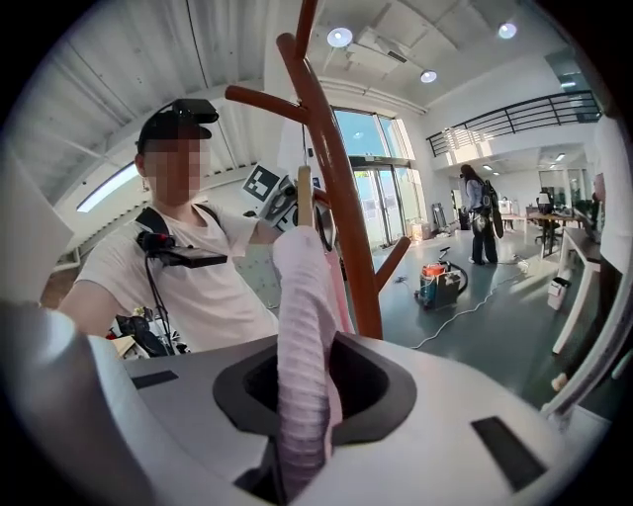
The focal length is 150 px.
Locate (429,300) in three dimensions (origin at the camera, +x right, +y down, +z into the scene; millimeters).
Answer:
(1143, 449, 1271)

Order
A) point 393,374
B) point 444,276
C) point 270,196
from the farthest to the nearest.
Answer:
point 444,276
point 270,196
point 393,374

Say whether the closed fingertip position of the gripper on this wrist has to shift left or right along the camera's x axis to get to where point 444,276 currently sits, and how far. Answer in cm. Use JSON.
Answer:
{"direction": "right", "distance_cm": 124.5}

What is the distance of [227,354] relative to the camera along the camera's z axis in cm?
6.4

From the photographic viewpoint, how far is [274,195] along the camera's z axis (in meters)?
0.239

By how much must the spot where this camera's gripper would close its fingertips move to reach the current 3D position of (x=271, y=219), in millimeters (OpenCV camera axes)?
(-75, -120, 155)

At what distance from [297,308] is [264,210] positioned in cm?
21.5

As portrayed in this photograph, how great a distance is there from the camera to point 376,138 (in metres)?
3.745

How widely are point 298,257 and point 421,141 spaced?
21.717 ft

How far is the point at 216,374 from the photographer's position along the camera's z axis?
4.8cm

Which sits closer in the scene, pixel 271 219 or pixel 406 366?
pixel 406 366

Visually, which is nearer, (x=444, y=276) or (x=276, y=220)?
(x=276, y=220)

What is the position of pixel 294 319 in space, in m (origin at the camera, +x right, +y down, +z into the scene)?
(-0.012, 0.034, 0.076)

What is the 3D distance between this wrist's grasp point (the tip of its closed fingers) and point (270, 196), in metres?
0.214

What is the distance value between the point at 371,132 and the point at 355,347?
5.559 metres

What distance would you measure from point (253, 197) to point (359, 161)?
439.8 cm

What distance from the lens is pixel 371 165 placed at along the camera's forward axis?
3.733 metres

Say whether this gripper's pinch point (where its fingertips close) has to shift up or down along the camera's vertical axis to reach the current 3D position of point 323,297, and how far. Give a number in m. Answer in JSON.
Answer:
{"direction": "up", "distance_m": 0.028}

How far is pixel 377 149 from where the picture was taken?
3785 millimetres

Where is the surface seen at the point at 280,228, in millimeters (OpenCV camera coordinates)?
(-68, -52, 272)

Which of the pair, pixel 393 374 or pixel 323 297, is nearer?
pixel 393 374

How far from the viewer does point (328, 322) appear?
0.086 m

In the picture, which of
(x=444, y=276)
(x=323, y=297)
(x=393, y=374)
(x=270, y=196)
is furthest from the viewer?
(x=444, y=276)

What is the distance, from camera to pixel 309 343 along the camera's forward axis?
0.073m

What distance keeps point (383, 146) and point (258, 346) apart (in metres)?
5.531

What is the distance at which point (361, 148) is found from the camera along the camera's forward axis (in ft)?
12.015

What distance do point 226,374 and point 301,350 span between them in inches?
1.51
